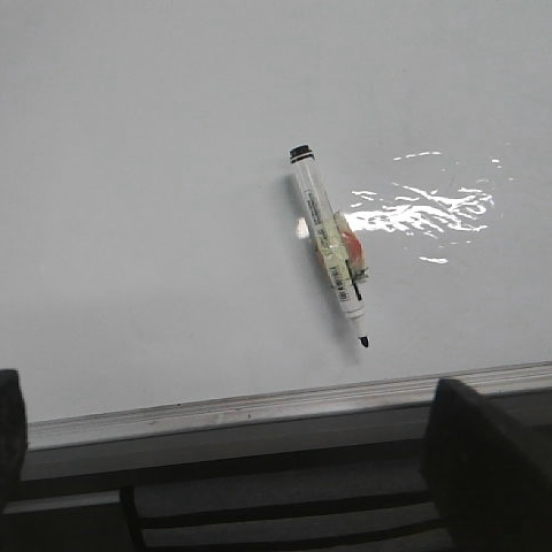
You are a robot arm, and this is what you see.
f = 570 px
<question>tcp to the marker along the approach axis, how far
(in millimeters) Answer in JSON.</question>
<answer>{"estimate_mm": 242}</answer>
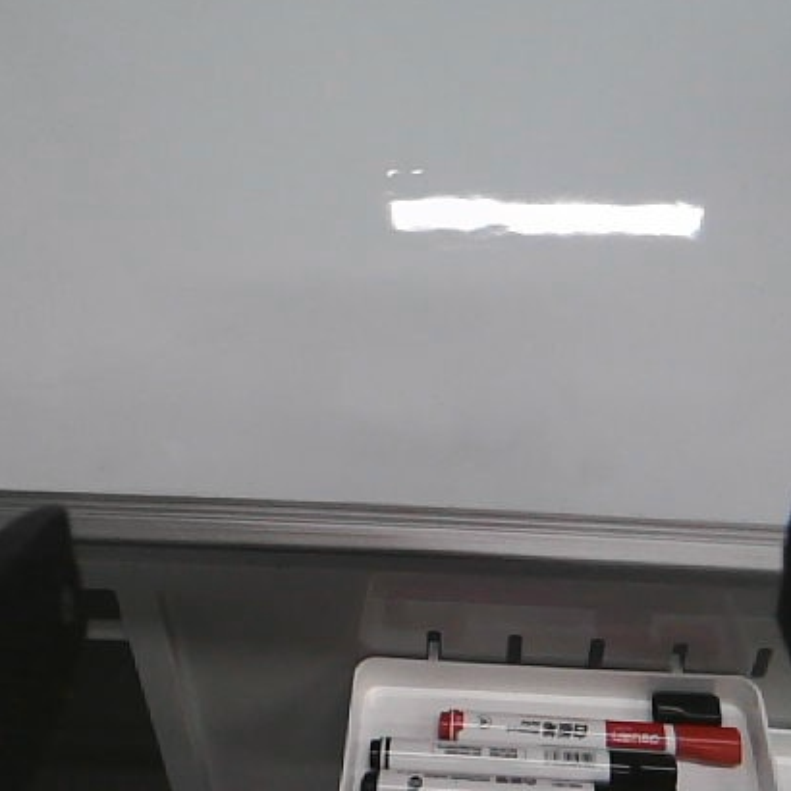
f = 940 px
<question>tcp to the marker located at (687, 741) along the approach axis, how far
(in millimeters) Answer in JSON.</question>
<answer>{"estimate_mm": 250}</answer>
